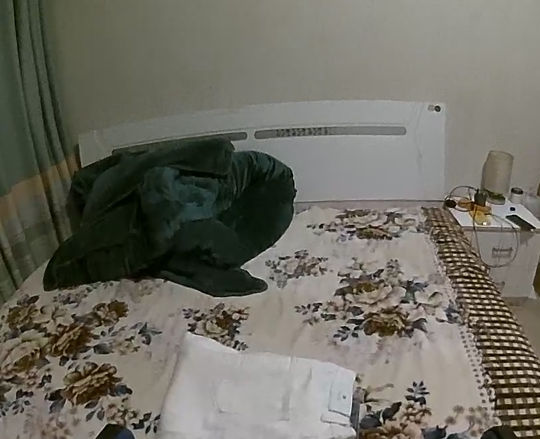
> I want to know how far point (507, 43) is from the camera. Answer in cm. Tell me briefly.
From the viewpoint of this photo, point (507, 43) is 166.7 cm away.
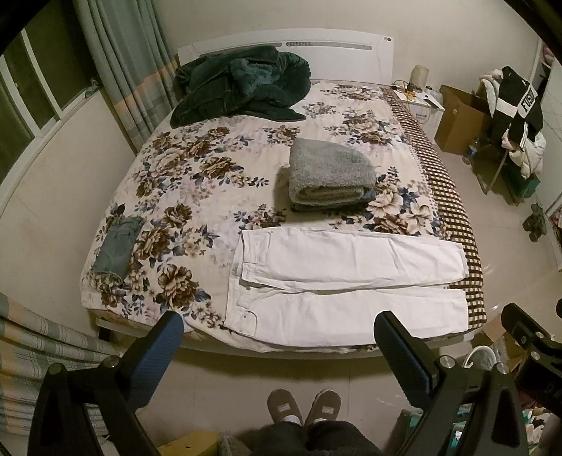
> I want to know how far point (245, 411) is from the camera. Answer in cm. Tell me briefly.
From the viewpoint of this photo, point (245, 411) is 84.9 cm away.
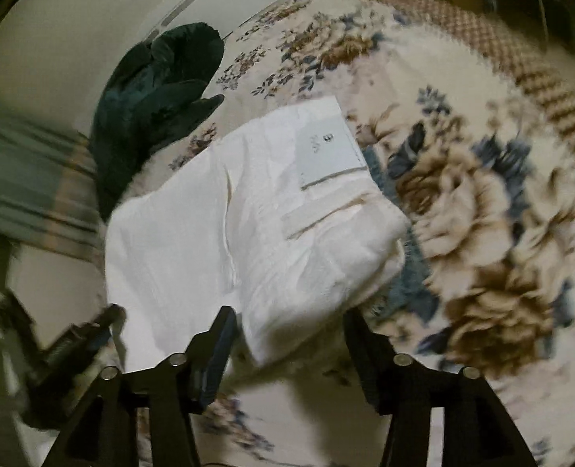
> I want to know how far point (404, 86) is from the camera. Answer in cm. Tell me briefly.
From the viewpoint of this photo, point (404, 86) is 15.7 cm away.
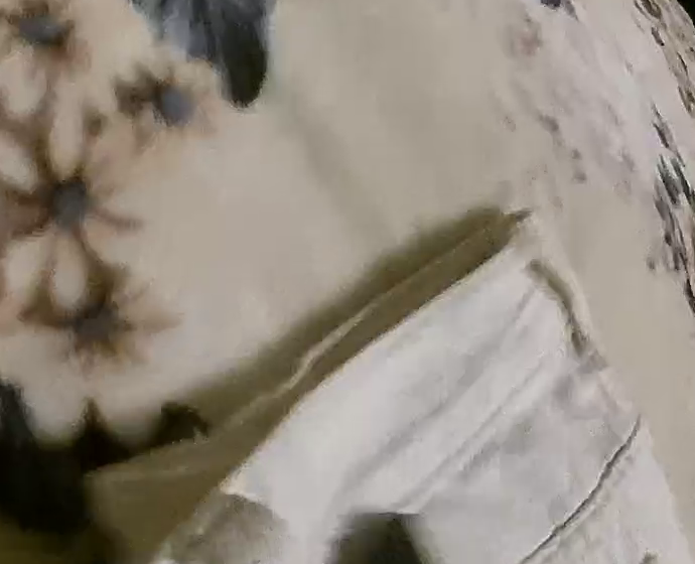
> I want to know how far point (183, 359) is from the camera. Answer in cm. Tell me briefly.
From the viewpoint of this photo, point (183, 359) is 12.7 cm away.
